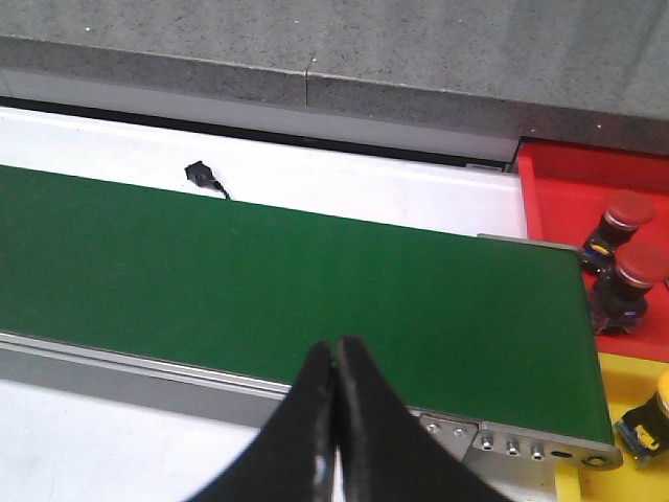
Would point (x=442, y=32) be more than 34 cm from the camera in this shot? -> yes
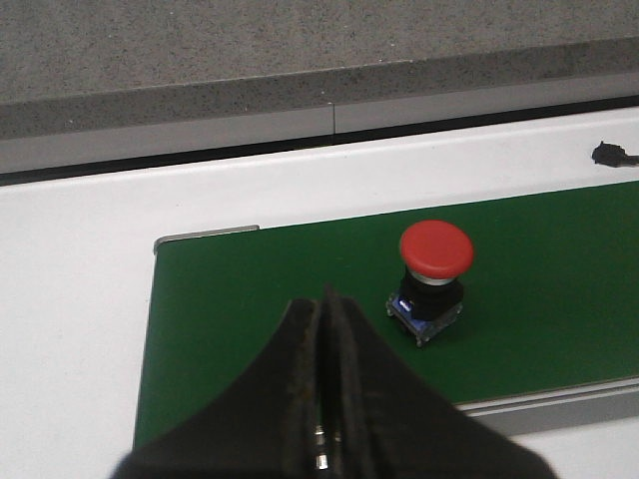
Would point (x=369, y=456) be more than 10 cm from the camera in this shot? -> no
